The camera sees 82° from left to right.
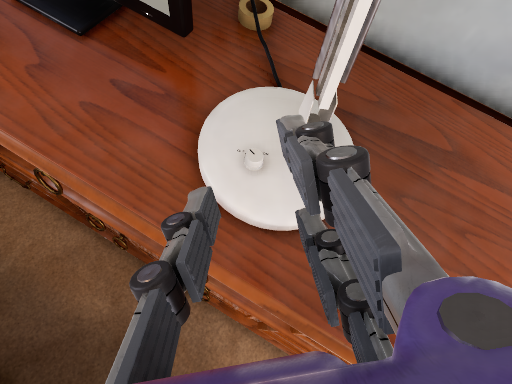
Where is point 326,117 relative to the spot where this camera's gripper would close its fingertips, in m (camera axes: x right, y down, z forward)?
(0.078, -0.090, 0.172)

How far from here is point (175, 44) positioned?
0.466 metres

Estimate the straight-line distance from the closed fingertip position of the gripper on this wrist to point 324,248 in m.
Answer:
0.039

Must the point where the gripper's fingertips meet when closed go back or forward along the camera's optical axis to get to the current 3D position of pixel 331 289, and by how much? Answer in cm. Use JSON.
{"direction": "back", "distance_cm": 3.5}

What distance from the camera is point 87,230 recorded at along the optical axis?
1.076 m

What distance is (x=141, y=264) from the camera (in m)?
1.053

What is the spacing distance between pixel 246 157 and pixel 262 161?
0.020 meters

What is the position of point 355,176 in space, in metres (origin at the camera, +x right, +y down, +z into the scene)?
(0.024, -0.004, 0.071)

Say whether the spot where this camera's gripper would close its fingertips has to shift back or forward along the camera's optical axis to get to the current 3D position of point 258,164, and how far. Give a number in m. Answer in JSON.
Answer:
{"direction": "forward", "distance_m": 0.194}

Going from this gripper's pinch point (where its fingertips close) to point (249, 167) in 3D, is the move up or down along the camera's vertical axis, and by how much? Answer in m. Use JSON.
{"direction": "up", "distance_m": 0.038}

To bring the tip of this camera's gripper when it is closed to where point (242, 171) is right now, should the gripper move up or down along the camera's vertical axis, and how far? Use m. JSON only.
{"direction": "up", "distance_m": 0.034}

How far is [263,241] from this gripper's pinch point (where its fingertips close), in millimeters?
213

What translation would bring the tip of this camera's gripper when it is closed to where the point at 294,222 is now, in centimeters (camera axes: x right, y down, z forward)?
(4.6, 2.6, 19.4)

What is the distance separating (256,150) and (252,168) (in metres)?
0.022

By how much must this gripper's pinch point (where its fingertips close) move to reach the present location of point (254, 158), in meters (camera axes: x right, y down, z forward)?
(0.000, -0.048, 0.191)

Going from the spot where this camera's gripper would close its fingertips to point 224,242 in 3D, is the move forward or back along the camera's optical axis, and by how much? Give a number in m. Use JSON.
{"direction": "forward", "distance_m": 0.200}

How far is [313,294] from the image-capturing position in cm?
33.6

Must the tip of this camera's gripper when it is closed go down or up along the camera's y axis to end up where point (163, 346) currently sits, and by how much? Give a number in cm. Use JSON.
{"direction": "down", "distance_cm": 3.7}

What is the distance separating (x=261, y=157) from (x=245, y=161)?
20 millimetres

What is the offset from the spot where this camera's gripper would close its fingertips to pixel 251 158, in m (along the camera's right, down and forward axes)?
(-0.004, -0.048, 0.191)
